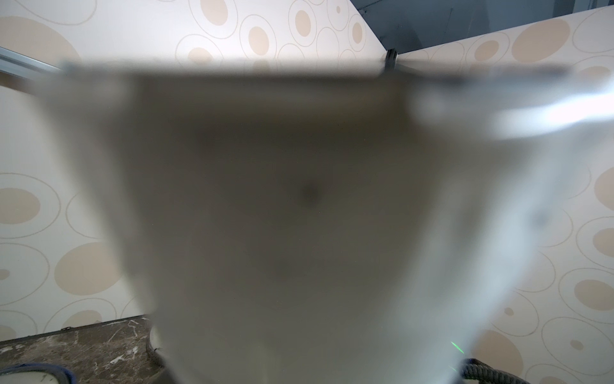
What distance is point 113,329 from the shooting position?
1.399ft

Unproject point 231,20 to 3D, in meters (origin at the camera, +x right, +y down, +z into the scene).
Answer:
(-0.170, -0.370, 0.495)

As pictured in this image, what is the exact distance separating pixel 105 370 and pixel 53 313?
170mm

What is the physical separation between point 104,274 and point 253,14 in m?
0.645

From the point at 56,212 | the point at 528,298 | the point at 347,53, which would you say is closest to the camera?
the point at 56,212

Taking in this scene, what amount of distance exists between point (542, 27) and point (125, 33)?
988 millimetres

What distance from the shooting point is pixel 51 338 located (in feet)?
1.247

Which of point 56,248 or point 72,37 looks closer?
point 72,37

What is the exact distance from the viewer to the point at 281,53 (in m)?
0.592

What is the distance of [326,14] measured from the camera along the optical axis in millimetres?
665

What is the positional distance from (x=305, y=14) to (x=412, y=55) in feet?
1.518

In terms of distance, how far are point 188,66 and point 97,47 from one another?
143mm

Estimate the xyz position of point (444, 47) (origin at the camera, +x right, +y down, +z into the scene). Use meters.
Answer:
(0.484, -0.469, 0.742)

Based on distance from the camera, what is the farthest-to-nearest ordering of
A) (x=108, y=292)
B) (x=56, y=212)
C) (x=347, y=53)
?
(x=347, y=53), (x=108, y=292), (x=56, y=212)

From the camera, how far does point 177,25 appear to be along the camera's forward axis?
435 mm

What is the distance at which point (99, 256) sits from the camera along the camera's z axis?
1.446 feet

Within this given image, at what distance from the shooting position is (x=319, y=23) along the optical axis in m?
0.653

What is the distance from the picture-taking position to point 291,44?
0.604 meters

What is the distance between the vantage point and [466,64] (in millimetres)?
664

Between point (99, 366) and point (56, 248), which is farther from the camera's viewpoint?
point (56, 248)

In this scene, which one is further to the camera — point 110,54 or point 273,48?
point 273,48

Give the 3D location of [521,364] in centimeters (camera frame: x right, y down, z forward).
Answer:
(54.2, 40.2, 53.2)

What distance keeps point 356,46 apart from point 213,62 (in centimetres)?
53.9
